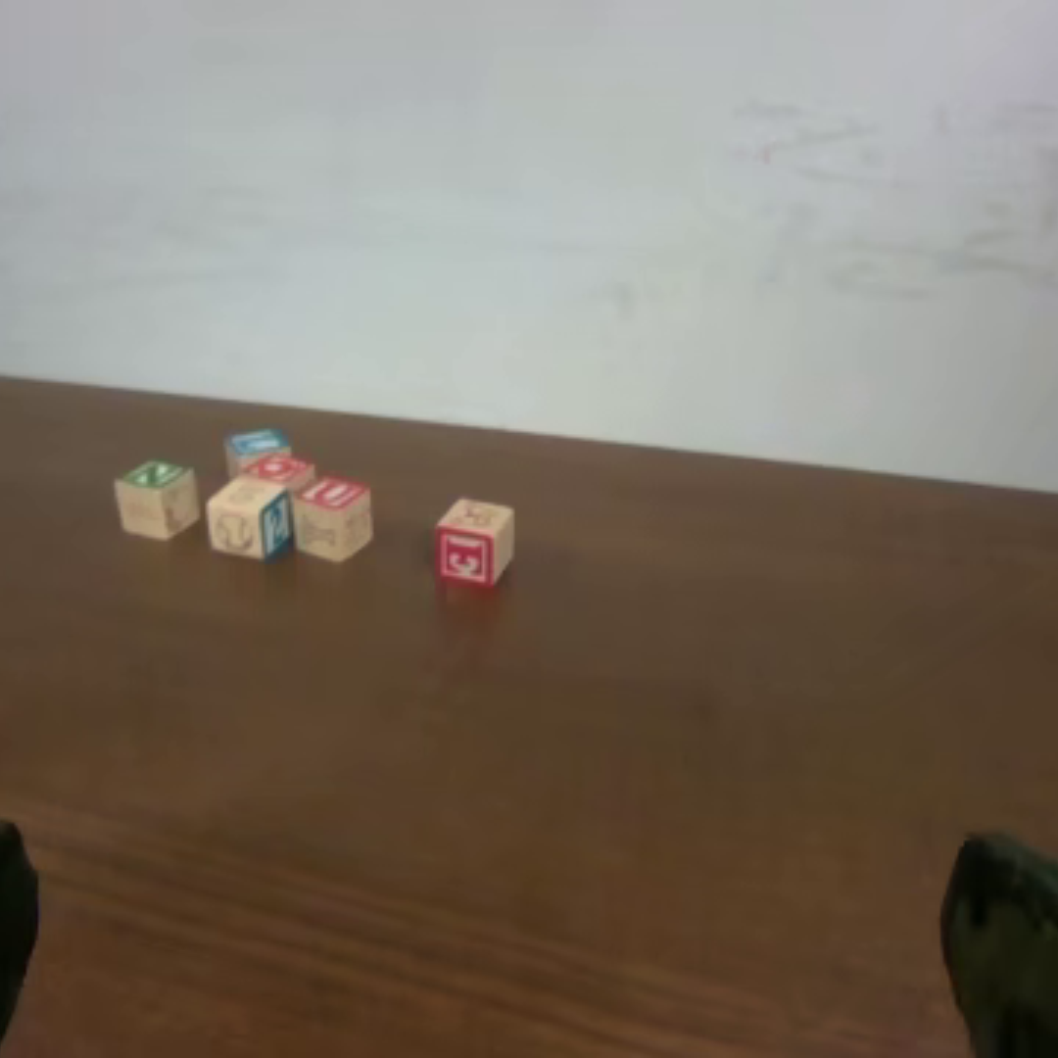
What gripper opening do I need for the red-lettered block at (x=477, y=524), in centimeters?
about 3.8 centimeters

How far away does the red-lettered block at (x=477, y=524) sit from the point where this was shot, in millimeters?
about 472 millimeters

